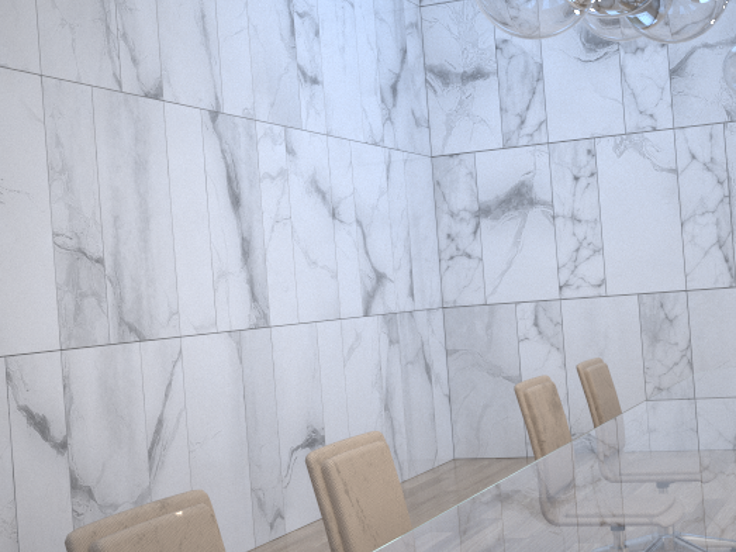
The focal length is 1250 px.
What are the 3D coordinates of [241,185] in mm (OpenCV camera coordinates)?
(-740, -532, 7346)

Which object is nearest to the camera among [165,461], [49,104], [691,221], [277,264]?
[49,104]

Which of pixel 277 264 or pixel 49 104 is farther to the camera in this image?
pixel 277 264

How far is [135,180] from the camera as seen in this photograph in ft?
20.9

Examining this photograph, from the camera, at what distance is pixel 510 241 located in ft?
33.0

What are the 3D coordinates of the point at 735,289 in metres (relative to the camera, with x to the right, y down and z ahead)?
(2.78, 0.10, 9.34)

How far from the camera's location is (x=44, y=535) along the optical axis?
18.1ft

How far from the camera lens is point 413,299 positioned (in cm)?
969

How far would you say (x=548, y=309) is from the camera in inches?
391

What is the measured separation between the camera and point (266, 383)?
7.44m

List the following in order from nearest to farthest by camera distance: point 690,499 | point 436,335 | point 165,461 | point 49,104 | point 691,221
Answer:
point 690,499 < point 49,104 < point 165,461 < point 691,221 < point 436,335

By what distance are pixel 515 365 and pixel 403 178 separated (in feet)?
5.83

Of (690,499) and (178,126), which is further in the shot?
(178,126)

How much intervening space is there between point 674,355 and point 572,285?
3.20 ft

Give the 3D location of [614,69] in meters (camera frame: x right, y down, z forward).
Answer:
(1.93, -1.61, 9.69)

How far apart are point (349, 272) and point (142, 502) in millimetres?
2870

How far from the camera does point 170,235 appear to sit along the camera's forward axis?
21.7 ft

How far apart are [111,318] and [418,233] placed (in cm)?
420

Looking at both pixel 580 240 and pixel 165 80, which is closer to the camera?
pixel 165 80

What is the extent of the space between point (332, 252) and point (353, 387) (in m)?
0.95

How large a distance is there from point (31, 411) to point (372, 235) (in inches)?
156

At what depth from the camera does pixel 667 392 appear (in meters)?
5.80

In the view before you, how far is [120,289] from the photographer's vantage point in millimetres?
6163
